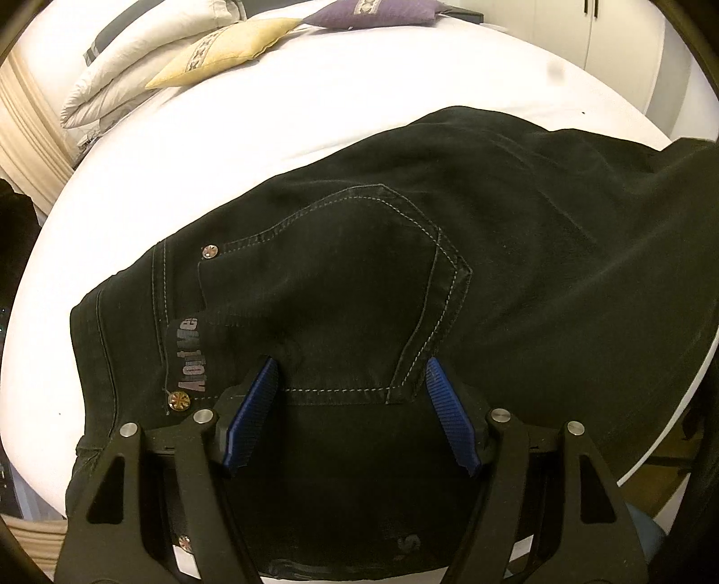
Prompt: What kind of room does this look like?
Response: A bedroom

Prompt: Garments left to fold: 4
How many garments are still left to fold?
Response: 4 garments

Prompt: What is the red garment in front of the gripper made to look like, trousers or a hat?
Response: Trousers, but they're black, not red

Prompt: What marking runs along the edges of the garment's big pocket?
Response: Light-coloured dashed stitching

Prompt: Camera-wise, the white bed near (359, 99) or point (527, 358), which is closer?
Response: Point (527, 358).

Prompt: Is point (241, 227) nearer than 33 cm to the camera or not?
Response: Yes.

